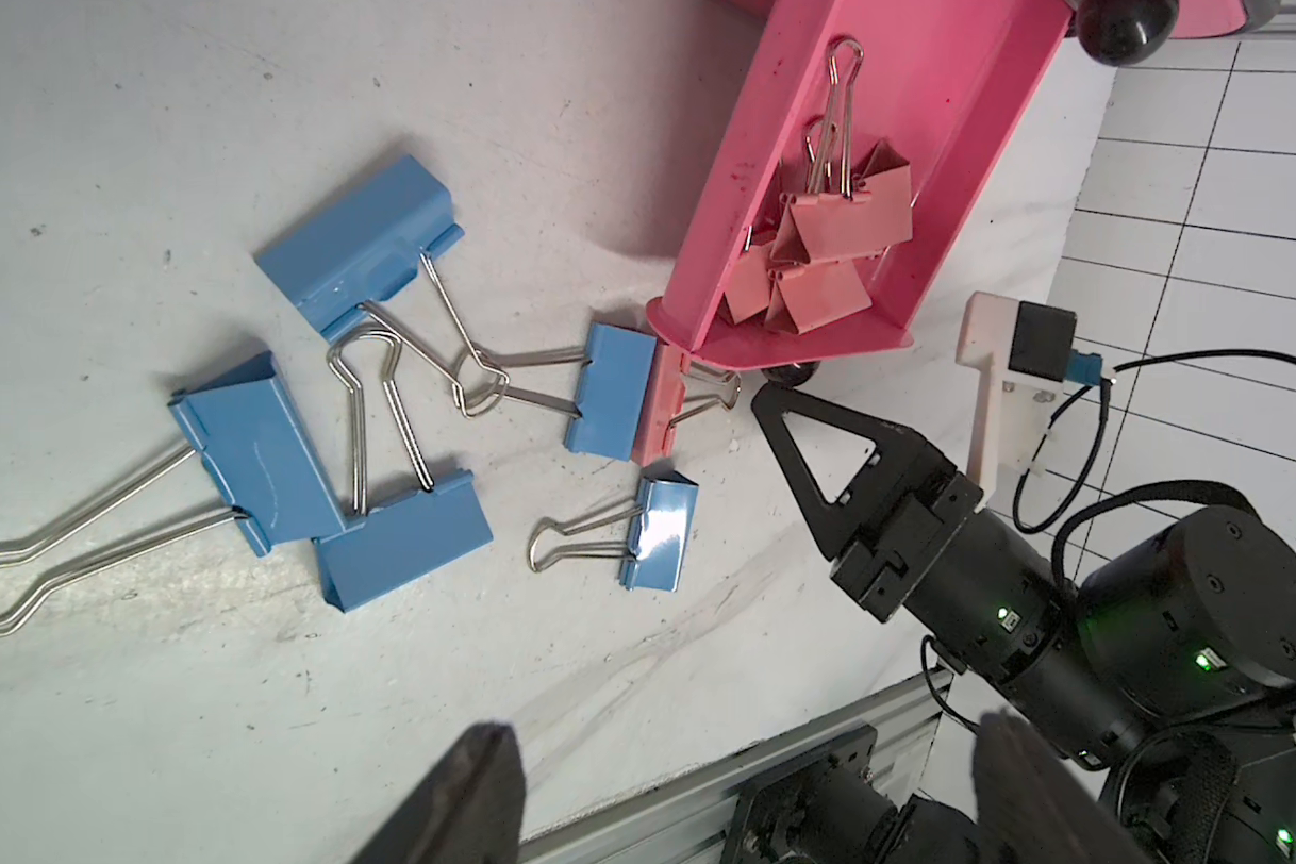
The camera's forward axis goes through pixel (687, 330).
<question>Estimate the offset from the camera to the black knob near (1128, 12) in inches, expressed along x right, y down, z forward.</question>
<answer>(5.2, -3.9, 9.2)</answer>
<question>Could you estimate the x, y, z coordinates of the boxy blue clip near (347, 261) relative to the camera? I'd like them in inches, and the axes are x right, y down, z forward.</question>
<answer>(-4.2, -0.8, 8.0)</answer>
